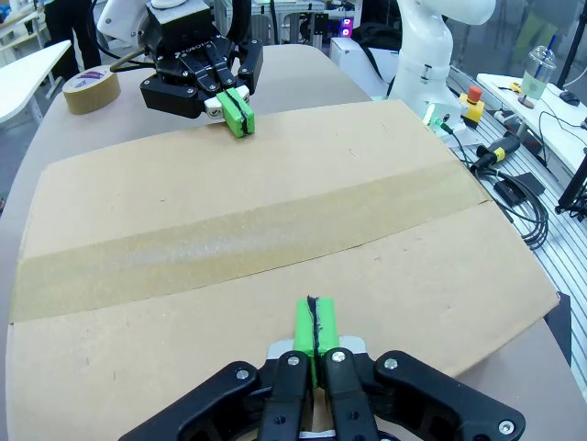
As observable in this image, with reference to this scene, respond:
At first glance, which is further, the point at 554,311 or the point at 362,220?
the point at 554,311

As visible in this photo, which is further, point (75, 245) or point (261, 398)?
point (75, 245)

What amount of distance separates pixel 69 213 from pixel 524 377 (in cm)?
40.1

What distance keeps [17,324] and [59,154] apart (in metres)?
0.369

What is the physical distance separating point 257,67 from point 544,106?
1.008m

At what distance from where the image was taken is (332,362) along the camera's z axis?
9.8cm

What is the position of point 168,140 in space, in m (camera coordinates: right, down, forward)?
(-0.099, -0.067, 0.248)

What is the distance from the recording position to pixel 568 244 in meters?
0.518

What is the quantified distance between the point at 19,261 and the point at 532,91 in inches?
43.21

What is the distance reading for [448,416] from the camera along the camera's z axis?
0.074 metres

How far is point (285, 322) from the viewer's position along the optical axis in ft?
0.508

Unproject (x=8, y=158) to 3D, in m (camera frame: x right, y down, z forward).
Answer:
(-2.025, -0.472, 1.718)

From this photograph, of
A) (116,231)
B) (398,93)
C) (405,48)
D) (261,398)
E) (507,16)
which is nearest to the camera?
(261,398)

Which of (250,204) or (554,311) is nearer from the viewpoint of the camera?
(250,204)

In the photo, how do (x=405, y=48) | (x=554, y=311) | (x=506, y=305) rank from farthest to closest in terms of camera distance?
(x=405, y=48)
(x=554, y=311)
(x=506, y=305)

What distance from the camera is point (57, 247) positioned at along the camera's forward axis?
0.580 ft

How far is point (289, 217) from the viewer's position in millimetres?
198

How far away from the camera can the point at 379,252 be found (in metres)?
0.183

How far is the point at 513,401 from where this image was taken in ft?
0.711

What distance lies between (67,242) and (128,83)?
50.5 cm

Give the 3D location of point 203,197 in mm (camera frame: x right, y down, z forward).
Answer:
(-56, -17, 206)

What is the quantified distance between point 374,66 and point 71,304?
1.926 meters

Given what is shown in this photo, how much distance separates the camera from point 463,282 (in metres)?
0.170
